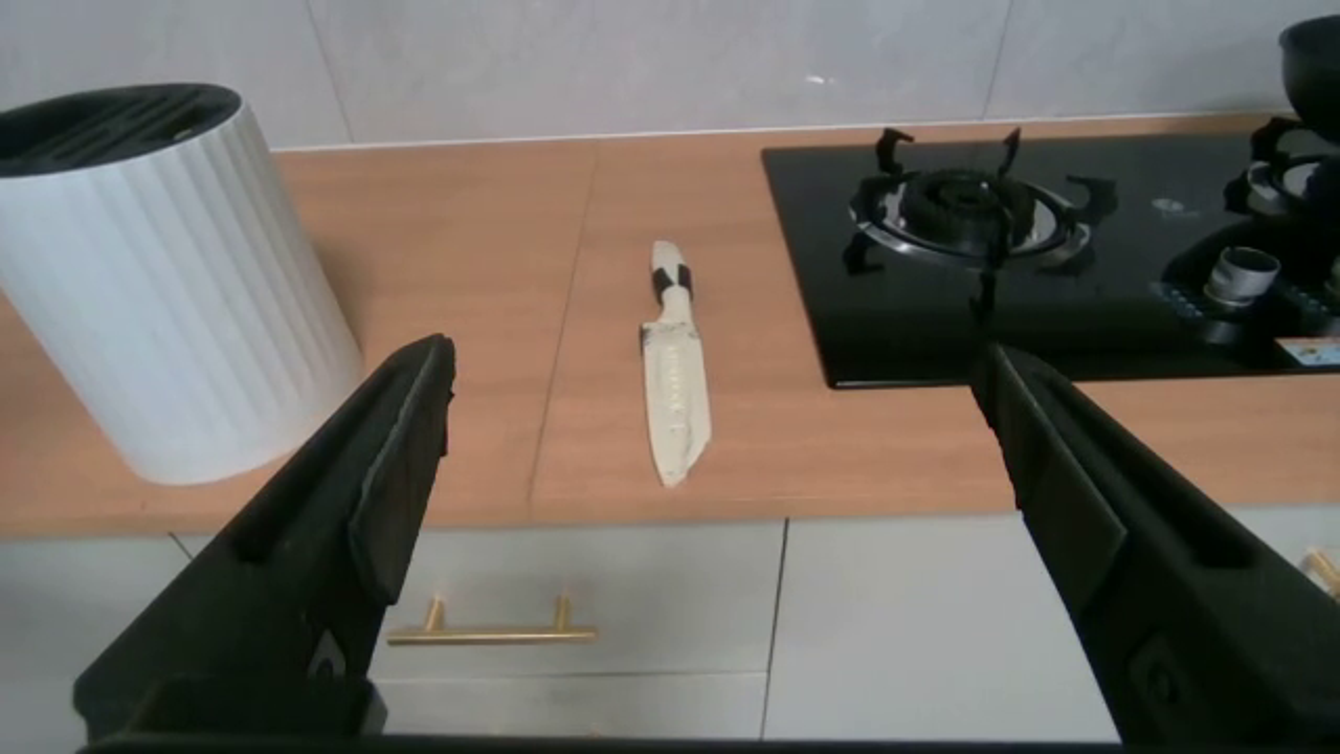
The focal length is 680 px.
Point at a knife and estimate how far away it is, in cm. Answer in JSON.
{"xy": [675, 388], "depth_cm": 45.5}
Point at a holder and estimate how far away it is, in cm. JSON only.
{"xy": [172, 283], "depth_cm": 34.1}
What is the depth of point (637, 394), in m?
0.47
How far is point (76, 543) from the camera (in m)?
0.40
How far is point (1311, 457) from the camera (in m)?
0.41
